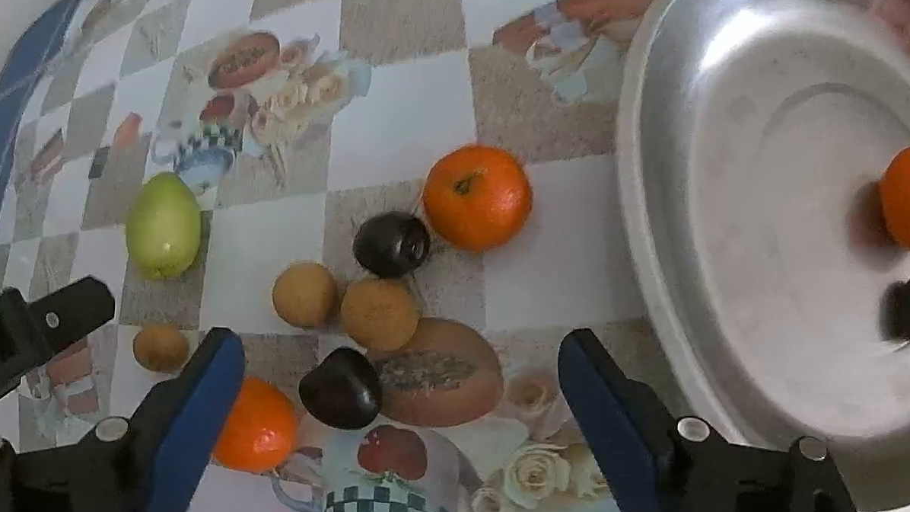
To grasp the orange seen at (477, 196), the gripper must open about 1.4 in.
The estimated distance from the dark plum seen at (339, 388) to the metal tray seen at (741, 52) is 8.2 in.
